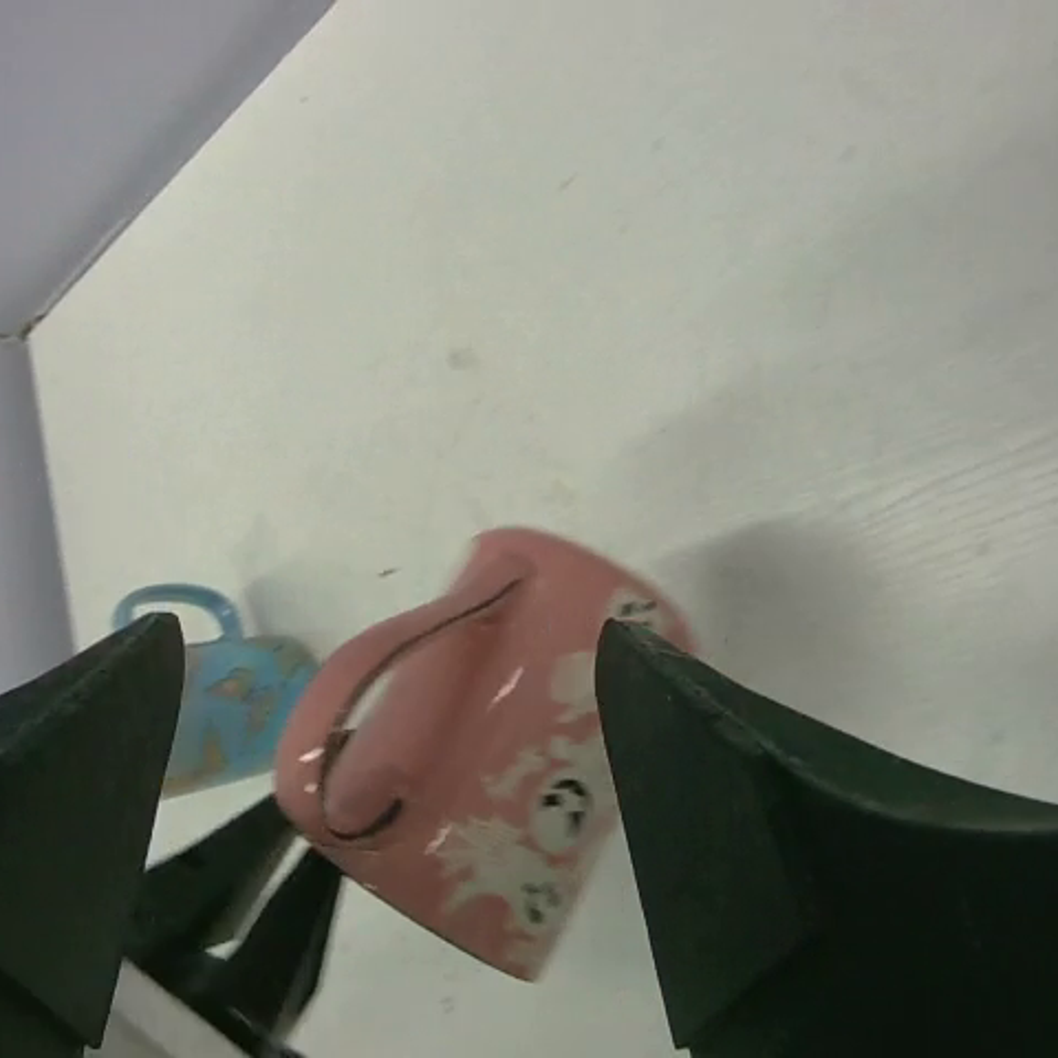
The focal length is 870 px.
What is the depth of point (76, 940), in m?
0.100
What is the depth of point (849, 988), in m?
0.068
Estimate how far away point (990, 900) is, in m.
0.051
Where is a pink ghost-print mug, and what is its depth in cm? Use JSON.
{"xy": [466, 799], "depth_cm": 23.0}
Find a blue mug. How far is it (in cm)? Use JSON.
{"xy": [245, 682], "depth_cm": 49.7}
